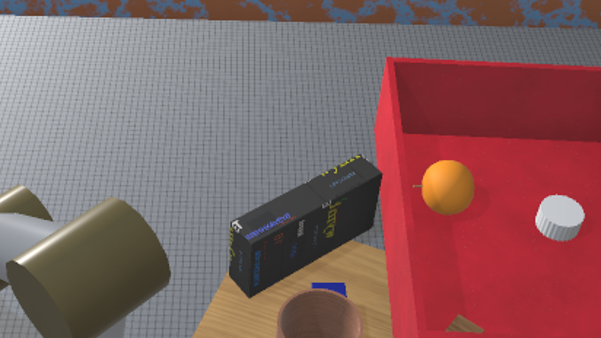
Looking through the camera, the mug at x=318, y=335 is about 0.925 m away.
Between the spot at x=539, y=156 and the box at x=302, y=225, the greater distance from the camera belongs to the spot at x=539, y=156.
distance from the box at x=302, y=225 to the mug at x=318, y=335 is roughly 0.115 m
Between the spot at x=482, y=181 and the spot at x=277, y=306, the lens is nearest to the spot at x=277, y=306.
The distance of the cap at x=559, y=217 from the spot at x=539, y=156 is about 0.128 m.
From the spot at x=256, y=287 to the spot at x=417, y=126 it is 0.331 m.
